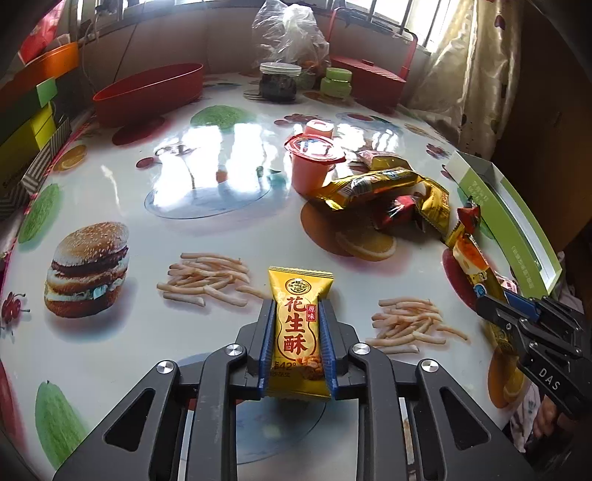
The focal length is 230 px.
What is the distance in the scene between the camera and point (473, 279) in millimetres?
145

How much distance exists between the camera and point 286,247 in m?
0.158

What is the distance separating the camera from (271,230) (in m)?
0.164

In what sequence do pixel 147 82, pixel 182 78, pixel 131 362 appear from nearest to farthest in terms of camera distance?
pixel 131 362
pixel 182 78
pixel 147 82

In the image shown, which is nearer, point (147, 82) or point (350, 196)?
point (350, 196)

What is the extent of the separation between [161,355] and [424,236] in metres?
0.226

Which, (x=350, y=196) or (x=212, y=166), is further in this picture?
(x=212, y=166)

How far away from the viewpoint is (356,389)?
6.5 centimetres

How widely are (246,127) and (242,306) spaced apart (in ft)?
0.729

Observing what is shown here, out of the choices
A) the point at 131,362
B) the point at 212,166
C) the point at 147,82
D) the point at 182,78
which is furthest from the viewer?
the point at 147,82

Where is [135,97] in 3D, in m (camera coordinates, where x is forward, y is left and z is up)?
(0.211, 0.227, 0.216)

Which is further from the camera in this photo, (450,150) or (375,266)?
(450,150)

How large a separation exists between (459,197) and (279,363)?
301 millimetres

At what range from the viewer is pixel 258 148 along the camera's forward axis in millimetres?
224

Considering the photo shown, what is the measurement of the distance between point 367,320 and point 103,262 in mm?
194

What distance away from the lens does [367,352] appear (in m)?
0.075

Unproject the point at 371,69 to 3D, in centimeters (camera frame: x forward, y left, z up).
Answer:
(37.7, -17.8, 41.0)

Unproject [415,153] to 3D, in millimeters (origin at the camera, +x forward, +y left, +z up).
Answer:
(287, -184, 143)

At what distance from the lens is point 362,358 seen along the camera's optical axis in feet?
0.240

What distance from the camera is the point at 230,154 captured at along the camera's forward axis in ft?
0.692

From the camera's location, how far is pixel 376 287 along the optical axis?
0.495 feet

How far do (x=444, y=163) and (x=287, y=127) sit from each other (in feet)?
0.842

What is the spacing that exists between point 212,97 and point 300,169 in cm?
28.0
